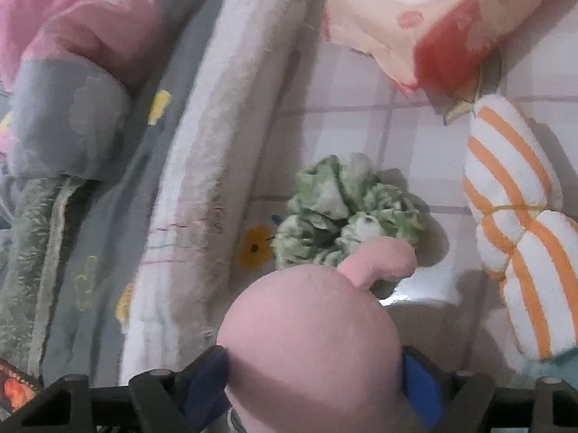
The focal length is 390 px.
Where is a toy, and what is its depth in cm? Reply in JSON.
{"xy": [310, 356], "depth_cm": 12.4}
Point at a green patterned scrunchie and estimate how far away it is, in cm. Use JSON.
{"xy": [350, 210], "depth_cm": 22.7}
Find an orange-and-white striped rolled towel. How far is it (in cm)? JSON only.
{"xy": [540, 236], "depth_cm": 13.6}
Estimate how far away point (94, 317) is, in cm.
35.3
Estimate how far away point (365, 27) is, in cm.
22.7
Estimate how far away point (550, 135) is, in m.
0.180
